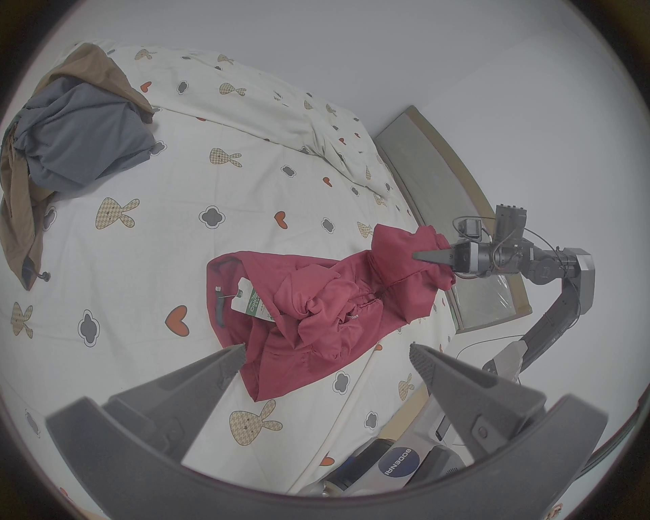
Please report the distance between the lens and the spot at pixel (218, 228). I'd estimate 0.28 meters.
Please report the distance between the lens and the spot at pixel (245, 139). I'd estimate 0.41 meters.
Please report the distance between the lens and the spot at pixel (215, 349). I'd estimate 0.21 meters.
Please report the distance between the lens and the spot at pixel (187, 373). I'd estimate 0.05 meters.
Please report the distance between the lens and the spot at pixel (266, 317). I'd estimate 0.25 meters.
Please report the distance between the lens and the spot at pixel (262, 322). I'd estimate 0.25 meters.
